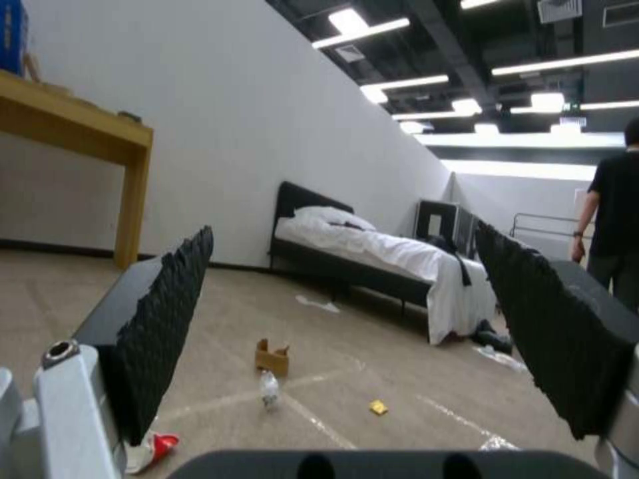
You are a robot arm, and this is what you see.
Input: please estimate depth for the spot at pixel (242, 352)
Output: 4.7 ft.
Input: Which is at less depth: the spot at pixel (379, 245) or the spot at pixel (366, 163)?
Output: The spot at pixel (379, 245).
Input: Length of the straight line joining the spot at pixel (242, 352) and the spot at pixel (379, 245)?
Output: 5.3 ft.
Input: How far away from the viewer does the spot at pixel (560, 205) sit?
Output: 18.4 ft.
Input: Give me the depth of the spot at pixel (524, 72).
Output: 20.0 ft.
Input: Estimate the real-world distance between the spot at pixel (366, 163) and the spot at pixel (560, 205).
Output: 11.8 ft.
